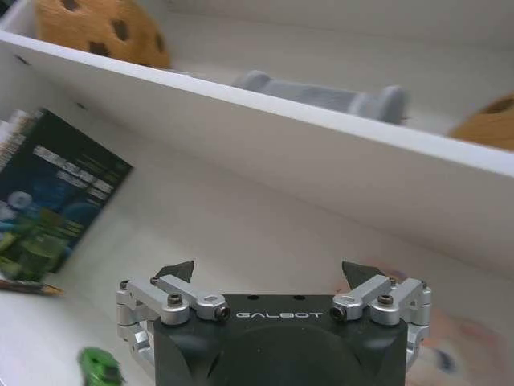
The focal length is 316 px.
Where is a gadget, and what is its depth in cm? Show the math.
Pixel: (99, 366)
Endpoints: (79, 366), (119, 366)
Size in pixels = 119 - 79 = 40 px
True size ≈ 4.6 cm
Depth = focal length * true size / size in pixels = 316 * 4.6 / 40 = 36.3 cm
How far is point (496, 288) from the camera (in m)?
0.380
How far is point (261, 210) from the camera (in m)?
0.524
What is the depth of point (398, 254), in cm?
43.0
